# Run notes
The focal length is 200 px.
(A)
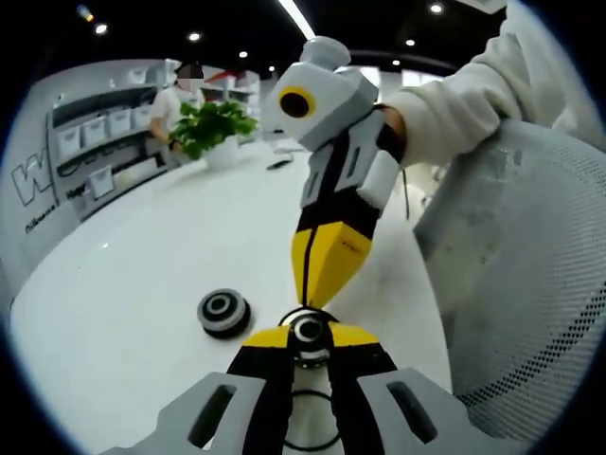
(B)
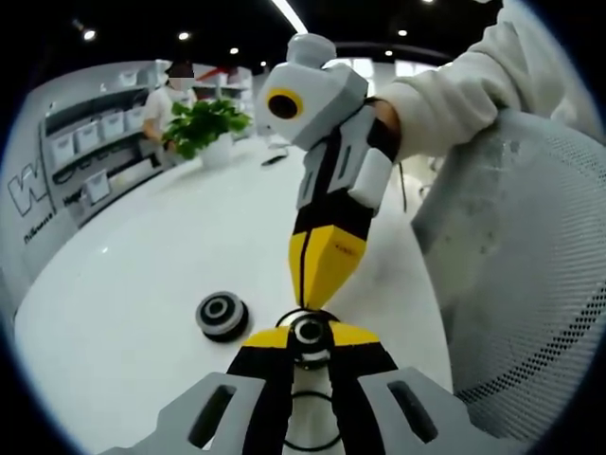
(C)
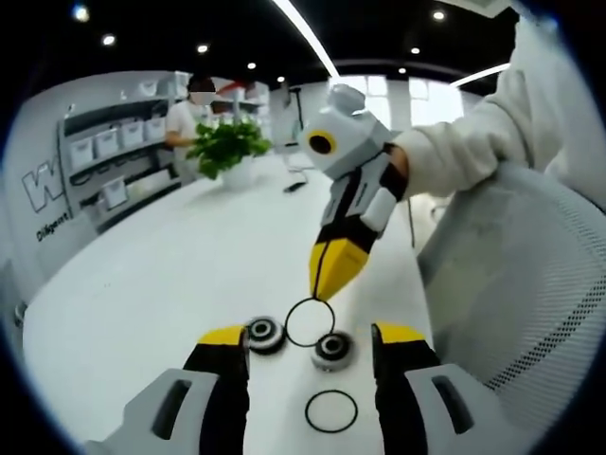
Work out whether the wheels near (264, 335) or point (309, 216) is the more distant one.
Point (309, 216)
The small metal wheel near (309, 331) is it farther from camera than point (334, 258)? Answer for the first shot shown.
Yes
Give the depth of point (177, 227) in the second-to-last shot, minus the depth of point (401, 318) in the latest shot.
11.3 cm
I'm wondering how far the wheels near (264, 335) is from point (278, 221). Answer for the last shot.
31.1 cm
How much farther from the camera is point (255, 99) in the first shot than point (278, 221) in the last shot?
316.6 cm
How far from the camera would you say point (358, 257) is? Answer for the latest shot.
14.6 cm
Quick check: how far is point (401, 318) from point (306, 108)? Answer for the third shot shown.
550.8 cm
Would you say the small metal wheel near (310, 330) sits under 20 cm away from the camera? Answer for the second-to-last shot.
Yes
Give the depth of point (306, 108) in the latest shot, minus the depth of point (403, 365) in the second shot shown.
446.3 cm
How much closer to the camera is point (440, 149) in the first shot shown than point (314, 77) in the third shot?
397.9 cm
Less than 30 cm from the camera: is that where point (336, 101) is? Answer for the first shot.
Yes
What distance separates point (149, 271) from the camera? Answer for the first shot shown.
20.7 cm
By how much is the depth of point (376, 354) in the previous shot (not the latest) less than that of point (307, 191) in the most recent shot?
58.0 cm
